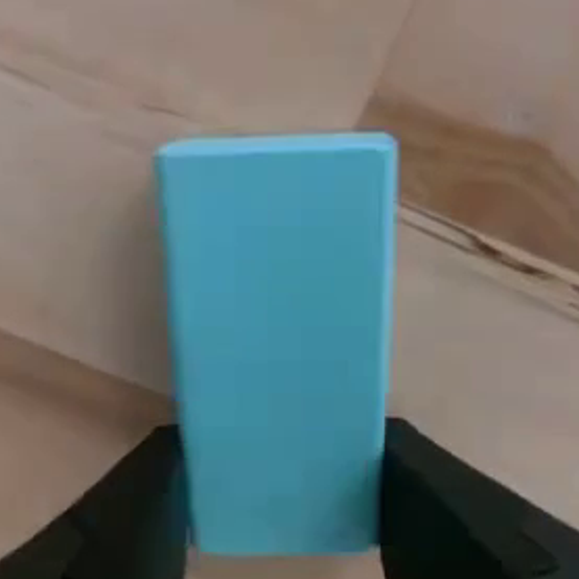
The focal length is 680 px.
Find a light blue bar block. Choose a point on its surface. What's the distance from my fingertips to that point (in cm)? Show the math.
Where the fingertips would meet: at (278, 451), depth ≈ 10.9 cm
Light blue bar block: at (276, 201), depth ≈ 8.1 cm
Forward = object depth - fingertip depth = 8.1 - 10.9 = -2.8 cm
Right of the fingertips ≈ -0.3 cm
Down from the fingertips ≈ -3.4 cm
Total distance = sqrt(forward^2 + right^2 + down^2) = sqrt((-2.8)^2 + (-0.3)^2 + (-3.4)^2) = 4.4 cm
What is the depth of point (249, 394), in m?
0.09
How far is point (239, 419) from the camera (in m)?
0.09
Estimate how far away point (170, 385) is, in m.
0.10
